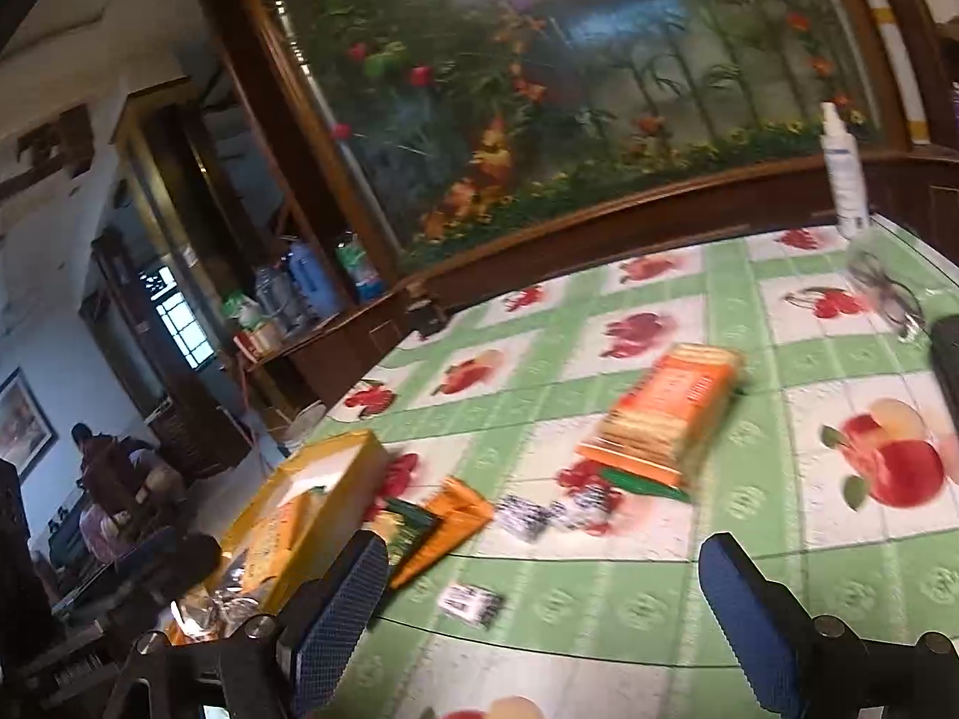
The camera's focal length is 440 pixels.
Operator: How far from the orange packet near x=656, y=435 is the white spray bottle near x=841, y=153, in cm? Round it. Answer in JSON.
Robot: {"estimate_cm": 44}
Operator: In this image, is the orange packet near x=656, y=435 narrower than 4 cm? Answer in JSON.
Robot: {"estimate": false}
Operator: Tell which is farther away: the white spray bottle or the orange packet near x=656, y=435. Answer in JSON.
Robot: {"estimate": "white spray bottle"}
